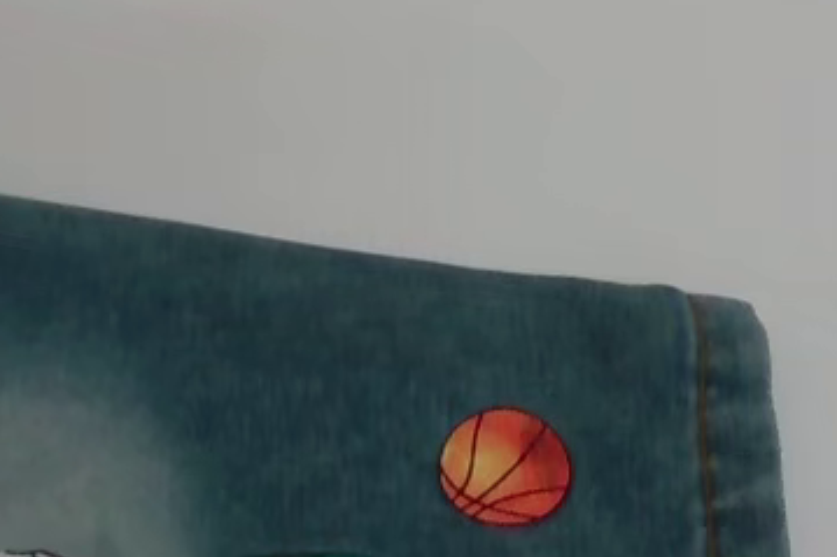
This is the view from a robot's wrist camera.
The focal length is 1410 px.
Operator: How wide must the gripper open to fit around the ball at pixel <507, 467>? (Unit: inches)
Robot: About 1.1 in
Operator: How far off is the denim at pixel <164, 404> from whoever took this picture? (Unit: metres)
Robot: About 0.291 m
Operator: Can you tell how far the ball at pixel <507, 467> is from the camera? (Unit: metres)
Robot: About 0.288 m
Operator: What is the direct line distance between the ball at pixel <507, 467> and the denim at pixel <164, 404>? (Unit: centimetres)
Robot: About 7.2 cm
